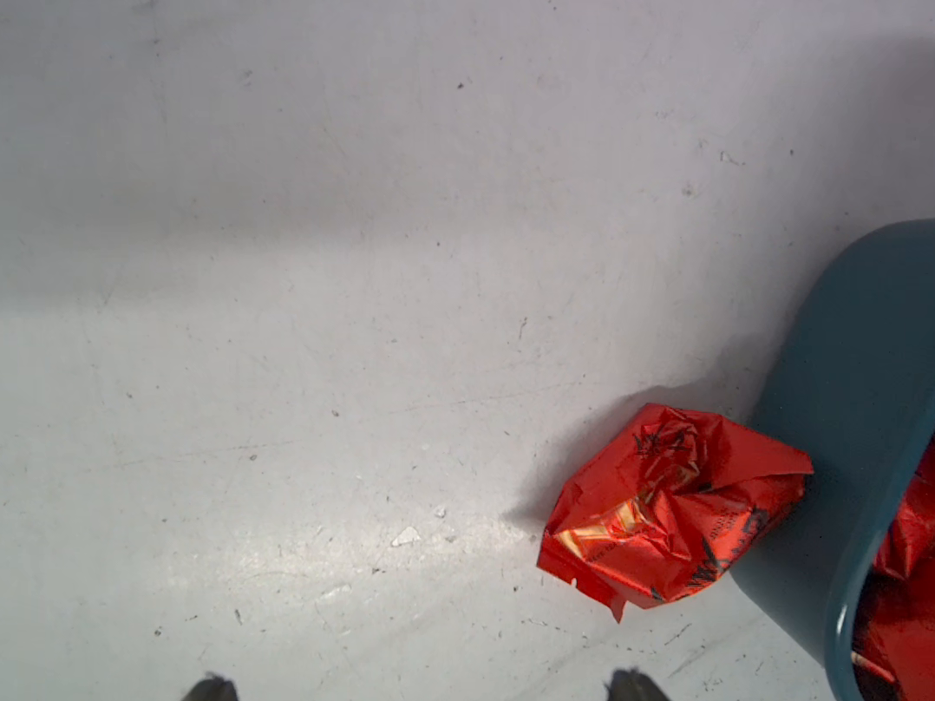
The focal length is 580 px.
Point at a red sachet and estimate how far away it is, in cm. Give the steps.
Location: (687, 483)
Opposite edges: (581, 591), (747, 429)
Apparent span = √((747 - 581)² + (591 - 429)²) = 232 px
Real span ≈ 7.4 cm
Depth = focal length × real span / apparent span = 580 × 7.4 / 232 = 18.5 cm
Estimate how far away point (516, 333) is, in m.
0.188
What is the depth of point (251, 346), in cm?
16.9
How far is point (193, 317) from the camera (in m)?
0.164
